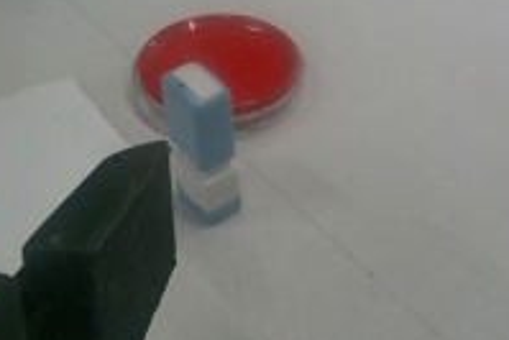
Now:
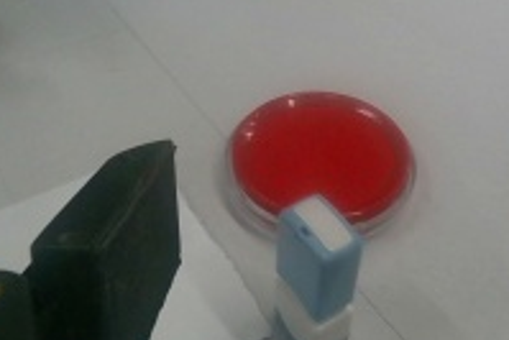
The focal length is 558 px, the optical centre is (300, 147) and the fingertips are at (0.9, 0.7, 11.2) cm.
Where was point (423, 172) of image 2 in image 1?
[313, 74]
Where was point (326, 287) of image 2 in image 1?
[203, 136]
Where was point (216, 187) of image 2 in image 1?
[126, 99]
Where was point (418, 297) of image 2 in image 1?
[305, 170]
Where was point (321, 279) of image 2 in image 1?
[197, 127]
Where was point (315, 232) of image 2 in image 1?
[189, 85]
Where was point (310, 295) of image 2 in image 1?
[192, 145]
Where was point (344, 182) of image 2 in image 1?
[238, 82]
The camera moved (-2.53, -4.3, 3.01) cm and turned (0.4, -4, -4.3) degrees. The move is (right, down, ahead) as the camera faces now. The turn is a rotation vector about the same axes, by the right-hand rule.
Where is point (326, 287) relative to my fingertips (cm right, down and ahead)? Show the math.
Same point in image 1: (203, 136)
Lens distortion: small
With the camera's turn undone = (203, 136) rotated by (-0.4, 4, 4.3) degrees = (244, 134)
Parallax in y = 134 - 287 = -153 px
Pixels from centre = 134 - 147 = -13 px
Depth = (focal length × move down - pixels from centre × move ahead) / parallax = (558 × (-4.3) - (-13) × 3.01) / (-153) = (-2399.4 - (-39.13)) / (-153) = -2360.27 / (-153) = 15.4 cm
Right of the camera = (x - centre x) × depth / focal length = (326 - 300) × 15.4 / 558 = 0.7 cm
Down from the camera = (y - centre y) × depth / focal length = (287 - 147) × 15.4 / 558 = 3.9 cm
From the fingertips = (right, down, depth) - fingertips = (0.7, 3.9, 15.4) - (0.9, 0.7, 11.2) = (-0.2, 3.2, 4.2) cm
If I closed now, would that point be between the fingertips? no
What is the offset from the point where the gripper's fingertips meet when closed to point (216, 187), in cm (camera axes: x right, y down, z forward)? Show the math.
Same point in image 1: (126, 99)
Lens distortion: small
With the camera's turn undone = (126, 99) rotated by (-0.4, 4, 4.3) degrees = (172, 93)
Parallax in y = 93 - 187 = -94 px
Pixels from centre = 93 - 147 = -54 px
Depth = (focal length × move down - pixels from centre × move ahead) / parallax = (558 × (-4.3) - (-54) × 3.01) / (-94) = (-2399.4 - (-162.54)) / (-94) = -2236.86 / (-94) = 23.8 cm
Right of the camera = (x - centre x) × depth / focal length = (216 - 300) × 23.8 / 558 = -3.6 cm
Down from the camera = (y - centre y) × depth / focal length = (187 - 147) × 23.8 / 558 = 1.7 cm
From the fingertips = (right, down, depth) - fingertips = (-3.6, 1.7, 23.8) - (0.9, 0.7, 11.2) = (-4.5, 1.0, 12.6) cm
If I closed now, would that point be between the fingertips? no
